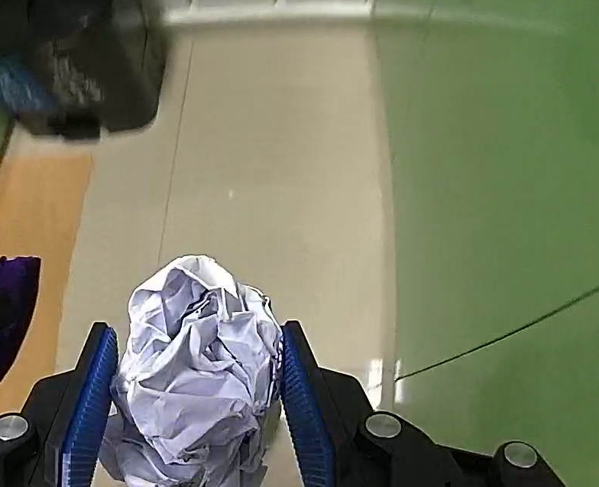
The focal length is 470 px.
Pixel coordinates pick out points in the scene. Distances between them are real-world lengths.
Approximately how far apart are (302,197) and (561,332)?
0.718 m

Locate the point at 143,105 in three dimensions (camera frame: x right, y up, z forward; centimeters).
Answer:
(-33.5, 30.3, 95.4)

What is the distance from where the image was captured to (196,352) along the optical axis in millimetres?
103

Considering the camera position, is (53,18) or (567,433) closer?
(567,433)

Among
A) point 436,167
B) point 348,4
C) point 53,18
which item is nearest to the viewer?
point 436,167

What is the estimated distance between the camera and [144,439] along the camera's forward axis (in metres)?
0.102

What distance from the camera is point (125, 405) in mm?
102

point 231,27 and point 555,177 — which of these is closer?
point 555,177

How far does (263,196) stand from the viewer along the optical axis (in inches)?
36.71

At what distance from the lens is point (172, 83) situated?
3.424 ft

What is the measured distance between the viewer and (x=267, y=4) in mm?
1001

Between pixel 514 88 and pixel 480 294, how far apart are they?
179mm

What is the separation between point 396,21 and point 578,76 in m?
0.615

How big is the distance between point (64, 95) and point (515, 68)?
0.859 metres

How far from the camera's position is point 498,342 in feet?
1.126

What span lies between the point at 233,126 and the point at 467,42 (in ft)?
2.217

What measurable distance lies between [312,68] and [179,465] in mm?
1047

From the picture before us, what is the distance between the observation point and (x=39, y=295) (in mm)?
869

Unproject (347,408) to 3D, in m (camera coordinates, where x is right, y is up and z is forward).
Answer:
(0.011, -0.033, 0.090)

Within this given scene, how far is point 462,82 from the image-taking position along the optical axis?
428 millimetres

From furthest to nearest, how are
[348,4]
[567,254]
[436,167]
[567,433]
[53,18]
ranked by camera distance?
1. [348,4]
2. [53,18]
3. [436,167]
4. [567,254]
5. [567,433]

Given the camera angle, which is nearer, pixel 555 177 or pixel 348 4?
pixel 555 177

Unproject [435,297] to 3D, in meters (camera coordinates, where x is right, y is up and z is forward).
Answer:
(0.170, -0.067, 0.563)
